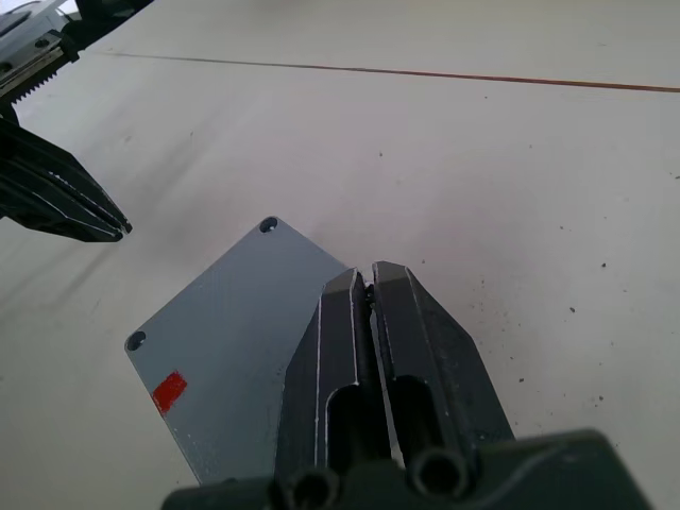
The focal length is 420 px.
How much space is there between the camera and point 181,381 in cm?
11.6

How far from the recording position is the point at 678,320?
147 mm

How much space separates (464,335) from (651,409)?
10.3cm

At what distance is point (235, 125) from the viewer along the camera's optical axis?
0.291 metres

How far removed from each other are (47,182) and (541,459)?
17.5 centimetres

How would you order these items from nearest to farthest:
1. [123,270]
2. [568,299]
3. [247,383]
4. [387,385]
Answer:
1. [387,385]
2. [247,383]
3. [568,299]
4. [123,270]

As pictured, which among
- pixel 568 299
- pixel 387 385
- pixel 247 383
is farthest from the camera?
pixel 568 299

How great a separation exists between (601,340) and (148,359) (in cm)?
15.3

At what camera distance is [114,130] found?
32.0 centimetres

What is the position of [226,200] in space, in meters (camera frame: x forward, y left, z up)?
(0.239, 0.066, 0.031)

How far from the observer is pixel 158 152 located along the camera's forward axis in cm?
28.8

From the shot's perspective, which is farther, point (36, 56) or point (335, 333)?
point (36, 56)

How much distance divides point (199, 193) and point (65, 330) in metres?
0.101

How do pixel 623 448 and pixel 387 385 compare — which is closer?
pixel 387 385

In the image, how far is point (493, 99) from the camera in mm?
249

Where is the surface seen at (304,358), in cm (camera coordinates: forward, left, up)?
(7.5, 0.7, -1.9)

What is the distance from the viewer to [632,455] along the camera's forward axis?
125 millimetres

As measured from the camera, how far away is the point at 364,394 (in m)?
0.065

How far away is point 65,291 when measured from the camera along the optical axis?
220 mm

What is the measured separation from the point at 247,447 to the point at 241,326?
0.035 meters

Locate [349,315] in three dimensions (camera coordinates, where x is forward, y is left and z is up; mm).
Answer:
(83, -2, -12)

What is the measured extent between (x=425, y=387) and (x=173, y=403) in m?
0.081

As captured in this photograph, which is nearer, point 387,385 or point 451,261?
point 387,385
